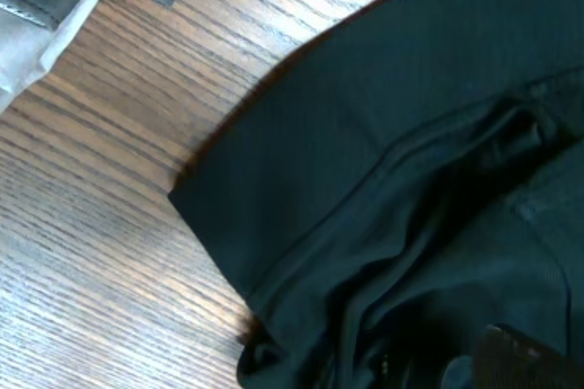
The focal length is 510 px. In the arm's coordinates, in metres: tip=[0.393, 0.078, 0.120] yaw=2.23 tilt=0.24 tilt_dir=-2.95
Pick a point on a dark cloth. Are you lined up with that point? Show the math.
Dark cloth: pixel (448, 189)
Spot straight below the gripper: (202, 175)
Gap right in the picture: about 0.103 m
Gap up in the picture: about -0.006 m
Picture right, in the arm's axes = (cos(yaw), sin(yaw)) = (cos(2.23), sin(2.23)) = (-0.612, 0.790)
Picture up, in the arm's axes = (-sin(yaw), cos(yaw)) = (-0.790, -0.612)
Move = gap right * picture right + gap up * picture up = 0.103 * (-0.612, 0.790) + (-0.006) * (-0.790, -0.612) = (-0.058, 0.085) m
New position = tip + move = (0.393, 0.078) + (-0.058, 0.085) = (0.335, 0.163) m
Distance to move = sqrt((-0.058)^2 + 0.085^2) = 0.103 m
Lined up (within 0.02 m)? 0.103 >= 0.02, so no
